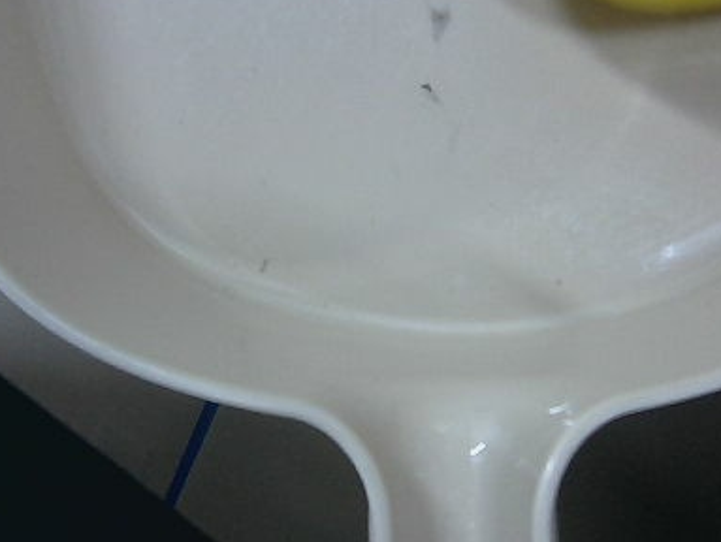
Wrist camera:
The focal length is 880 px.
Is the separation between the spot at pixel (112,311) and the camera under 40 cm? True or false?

True

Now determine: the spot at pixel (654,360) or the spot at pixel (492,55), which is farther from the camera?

spot at pixel (492,55)

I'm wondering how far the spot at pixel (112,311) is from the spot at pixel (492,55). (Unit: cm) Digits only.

9.6

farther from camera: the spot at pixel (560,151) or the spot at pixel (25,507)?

spot at pixel (25,507)

